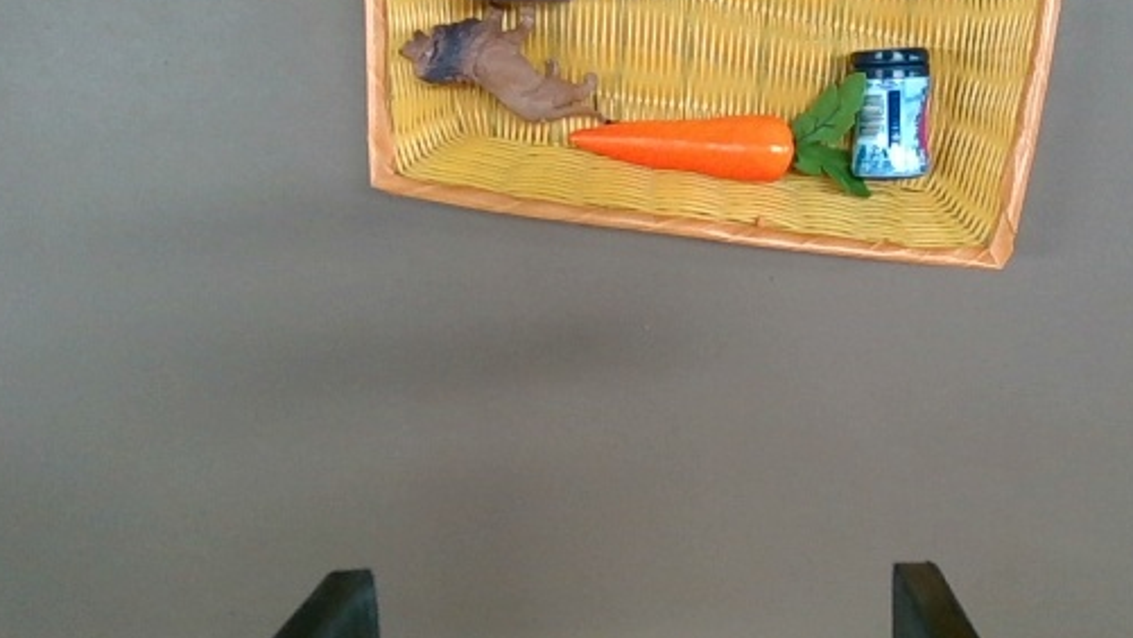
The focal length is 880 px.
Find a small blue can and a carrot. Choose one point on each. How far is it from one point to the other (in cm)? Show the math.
Small blue can: pixel (889, 148), depth ~ 53.7 cm
Carrot: pixel (729, 148), depth ~ 55.3 cm
Gap in the image plane ~ 9.8 cm
Depth gap = 55.3 - 53.7 = 1.6 cm
Total distance = sqrt(gap in the image plane**2 + depth gap**2) = sqrt(9.8**2 + 1.6**2) = 9.9 cm
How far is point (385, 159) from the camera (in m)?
0.525
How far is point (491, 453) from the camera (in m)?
0.628
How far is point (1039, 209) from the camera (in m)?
0.591
